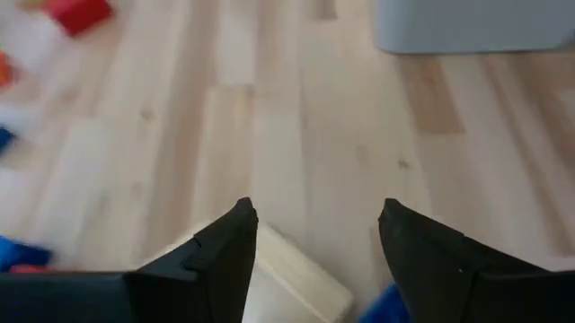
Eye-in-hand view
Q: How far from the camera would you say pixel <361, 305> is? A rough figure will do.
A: 18 cm
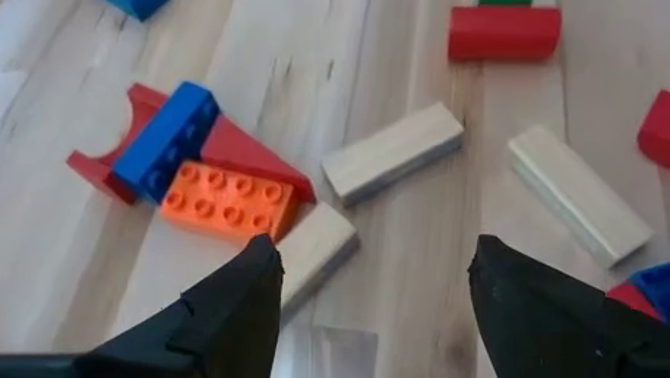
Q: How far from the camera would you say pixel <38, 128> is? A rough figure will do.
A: 30 cm
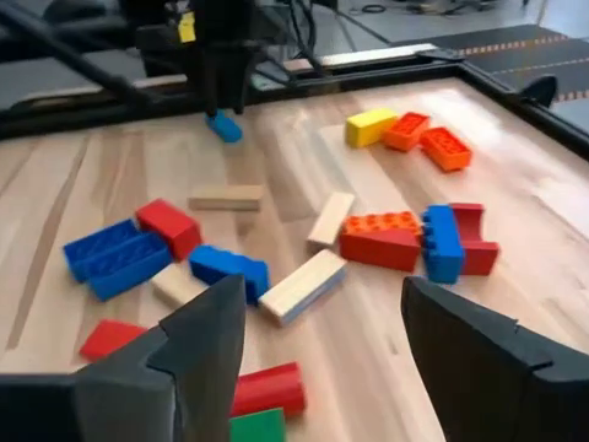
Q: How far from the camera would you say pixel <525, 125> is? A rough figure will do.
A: 53 cm
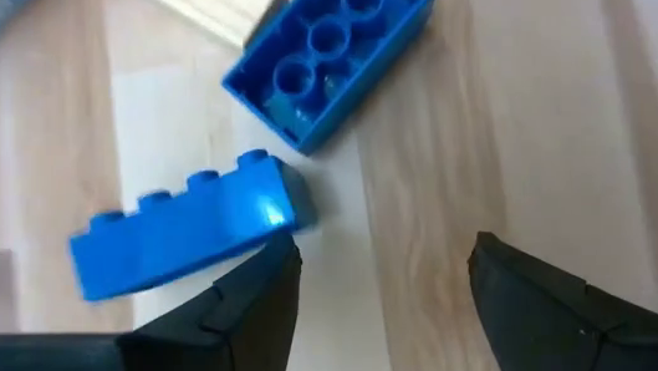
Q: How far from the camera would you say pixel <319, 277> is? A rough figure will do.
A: 14 cm
